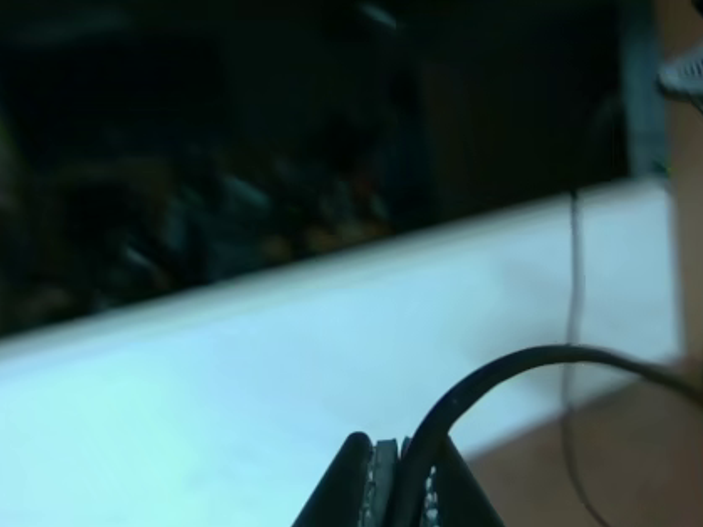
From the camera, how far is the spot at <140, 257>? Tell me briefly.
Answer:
About 85.3 cm.
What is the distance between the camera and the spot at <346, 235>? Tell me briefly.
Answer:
Looks like 99.0 cm.
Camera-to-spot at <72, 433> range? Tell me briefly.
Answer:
About 67.3 cm from the camera.
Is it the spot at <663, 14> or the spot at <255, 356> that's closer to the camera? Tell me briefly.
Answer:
The spot at <255, 356>.
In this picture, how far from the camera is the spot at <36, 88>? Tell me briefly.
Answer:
Approximately 78.9 cm.
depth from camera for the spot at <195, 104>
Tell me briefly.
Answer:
Somewhere near 88.0 cm.
